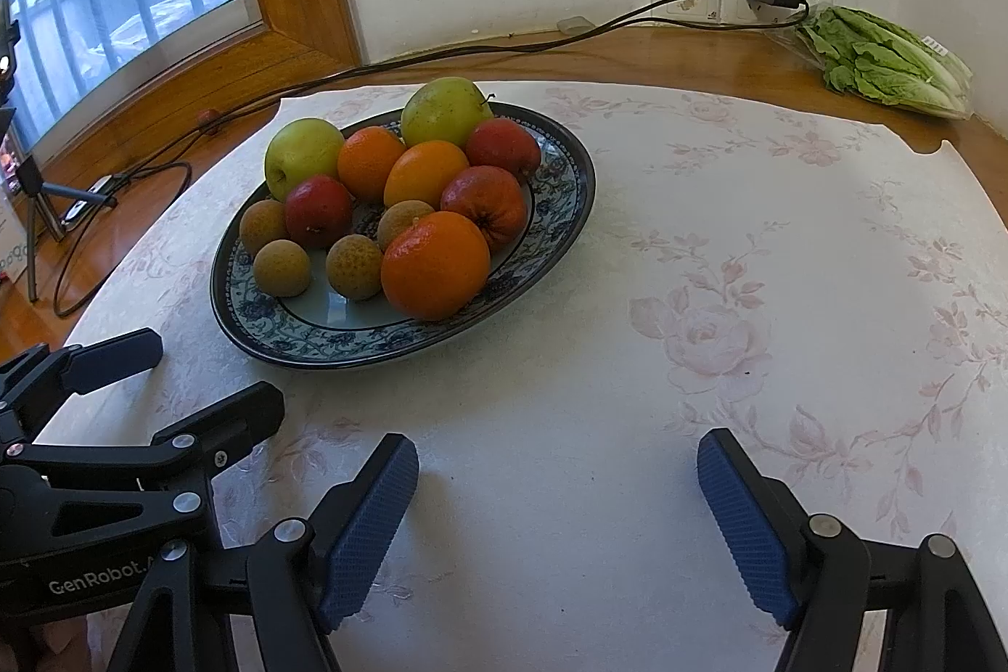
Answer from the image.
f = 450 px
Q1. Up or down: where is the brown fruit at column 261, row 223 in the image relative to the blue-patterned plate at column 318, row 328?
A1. up

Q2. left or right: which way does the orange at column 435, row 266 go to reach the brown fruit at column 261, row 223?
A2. left

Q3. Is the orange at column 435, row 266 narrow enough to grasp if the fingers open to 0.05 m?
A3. Yes.

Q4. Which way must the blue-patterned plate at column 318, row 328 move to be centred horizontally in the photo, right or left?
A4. right

